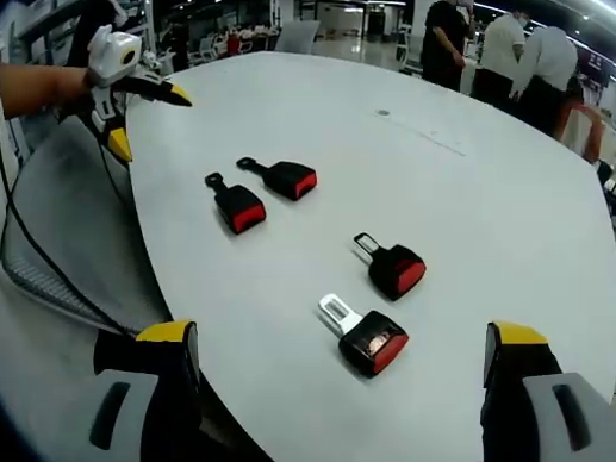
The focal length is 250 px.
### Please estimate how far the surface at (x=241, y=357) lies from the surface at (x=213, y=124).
about 21.8 in

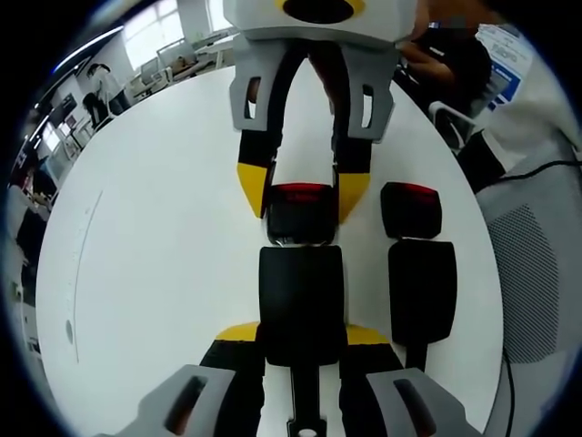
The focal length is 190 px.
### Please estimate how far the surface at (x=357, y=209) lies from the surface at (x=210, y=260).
about 5.1 in

